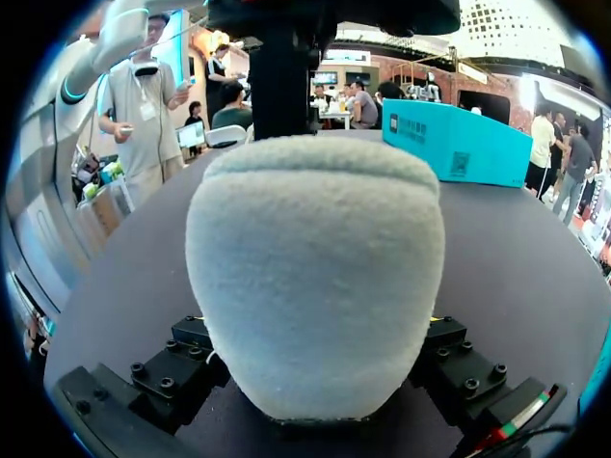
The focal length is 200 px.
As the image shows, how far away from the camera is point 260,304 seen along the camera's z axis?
0.044 m

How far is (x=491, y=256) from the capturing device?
5.76 inches

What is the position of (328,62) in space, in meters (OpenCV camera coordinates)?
(0.571, -5.092, 4.614)

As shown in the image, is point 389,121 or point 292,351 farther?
point 389,121

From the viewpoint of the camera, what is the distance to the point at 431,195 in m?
0.042

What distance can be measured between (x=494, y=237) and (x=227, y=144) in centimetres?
85.9

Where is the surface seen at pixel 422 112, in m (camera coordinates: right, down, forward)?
(0.230, -0.239, 0.310)

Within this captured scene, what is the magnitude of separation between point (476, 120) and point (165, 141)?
1233mm

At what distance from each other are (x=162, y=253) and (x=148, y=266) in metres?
0.026

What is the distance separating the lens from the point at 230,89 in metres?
1.388

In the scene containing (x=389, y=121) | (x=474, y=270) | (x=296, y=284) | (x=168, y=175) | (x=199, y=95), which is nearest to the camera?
(x=296, y=284)

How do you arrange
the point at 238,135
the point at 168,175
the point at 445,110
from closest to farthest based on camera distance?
the point at 445,110 < the point at 168,175 < the point at 238,135

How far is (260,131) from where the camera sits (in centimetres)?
16.3

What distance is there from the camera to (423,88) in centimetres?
322.2

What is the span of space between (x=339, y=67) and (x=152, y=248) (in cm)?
674.9

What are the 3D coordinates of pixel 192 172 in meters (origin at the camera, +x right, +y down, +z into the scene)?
(-0.319, -0.159, 0.490)

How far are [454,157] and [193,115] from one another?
3530 millimetres

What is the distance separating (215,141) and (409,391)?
1907 millimetres

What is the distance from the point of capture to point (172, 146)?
0.886m

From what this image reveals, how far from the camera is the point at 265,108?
14.8cm

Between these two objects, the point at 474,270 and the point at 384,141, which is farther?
the point at 384,141

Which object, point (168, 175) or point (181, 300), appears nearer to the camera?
point (181, 300)

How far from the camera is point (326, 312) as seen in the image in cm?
4.2
